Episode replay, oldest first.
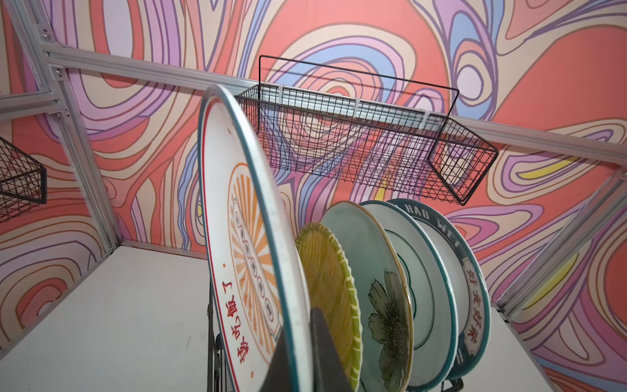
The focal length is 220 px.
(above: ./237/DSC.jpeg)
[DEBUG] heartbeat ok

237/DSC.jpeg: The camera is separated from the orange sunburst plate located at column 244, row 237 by 0.170 metres.
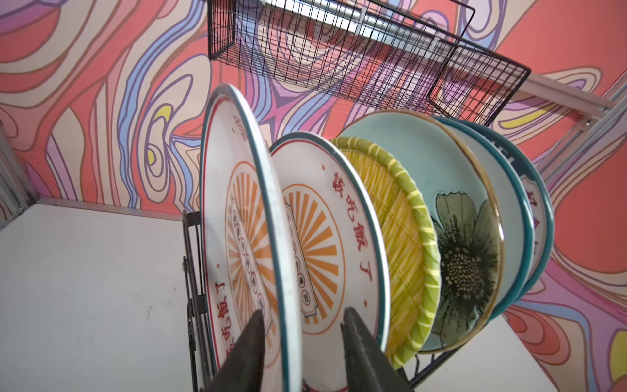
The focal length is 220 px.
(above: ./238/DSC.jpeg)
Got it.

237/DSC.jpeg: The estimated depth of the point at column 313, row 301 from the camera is 0.240 metres.
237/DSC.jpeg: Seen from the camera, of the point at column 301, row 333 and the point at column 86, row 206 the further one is the point at column 86, row 206.
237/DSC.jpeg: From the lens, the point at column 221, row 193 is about 0.191 metres away.
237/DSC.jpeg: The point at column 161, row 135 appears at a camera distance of 0.523 metres.
